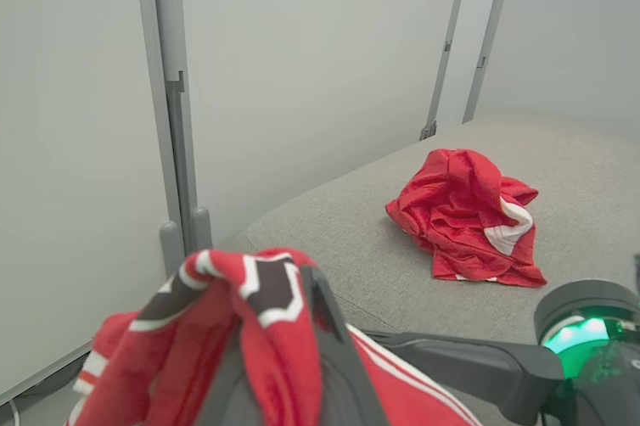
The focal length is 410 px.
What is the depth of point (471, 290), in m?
0.45
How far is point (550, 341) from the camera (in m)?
0.16
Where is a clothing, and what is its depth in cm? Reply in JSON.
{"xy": [457, 210], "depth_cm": 47.7}
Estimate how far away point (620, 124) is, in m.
1.13
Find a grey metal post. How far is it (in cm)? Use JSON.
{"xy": [472, 97], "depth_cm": 143.3}
